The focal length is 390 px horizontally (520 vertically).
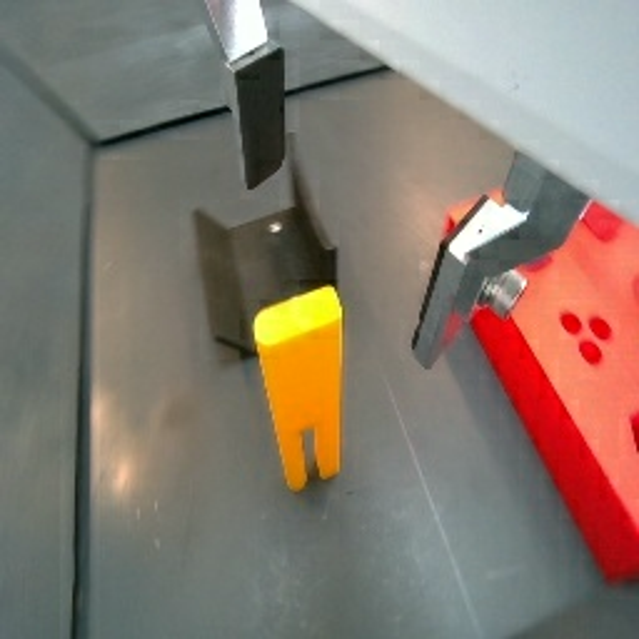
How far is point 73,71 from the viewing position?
473mm

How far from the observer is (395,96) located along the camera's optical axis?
20.22 inches

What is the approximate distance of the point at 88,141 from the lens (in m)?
0.49

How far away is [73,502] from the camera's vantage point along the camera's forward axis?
0.28 metres

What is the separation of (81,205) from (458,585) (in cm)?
45.3

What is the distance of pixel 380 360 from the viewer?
338 mm

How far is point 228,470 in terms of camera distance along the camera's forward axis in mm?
300

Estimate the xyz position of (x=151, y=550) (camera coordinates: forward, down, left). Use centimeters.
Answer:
(27.6, 12.2, 11.5)

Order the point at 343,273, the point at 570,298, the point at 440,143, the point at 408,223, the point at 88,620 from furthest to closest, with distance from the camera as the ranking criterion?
the point at 440,143 → the point at 408,223 → the point at 343,273 → the point at 570,298 → the point at 88,620

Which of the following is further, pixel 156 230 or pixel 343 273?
pixel 156 230

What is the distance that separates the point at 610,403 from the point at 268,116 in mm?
260

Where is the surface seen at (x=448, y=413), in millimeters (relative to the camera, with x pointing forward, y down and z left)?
(314, 55, -109)

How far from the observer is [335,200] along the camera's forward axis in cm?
42.9

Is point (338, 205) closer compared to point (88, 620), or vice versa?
point (88, 620)

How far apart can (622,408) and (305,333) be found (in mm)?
227

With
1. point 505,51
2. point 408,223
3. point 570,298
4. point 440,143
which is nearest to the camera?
point 505,51

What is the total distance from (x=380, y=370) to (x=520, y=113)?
0.900ft

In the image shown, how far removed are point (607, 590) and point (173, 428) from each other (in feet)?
1.04

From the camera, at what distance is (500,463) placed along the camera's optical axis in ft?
0.96

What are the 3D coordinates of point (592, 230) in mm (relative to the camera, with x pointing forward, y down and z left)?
(324, -57, -235)

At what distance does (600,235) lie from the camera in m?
0.32

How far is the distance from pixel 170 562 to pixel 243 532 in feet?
0.17
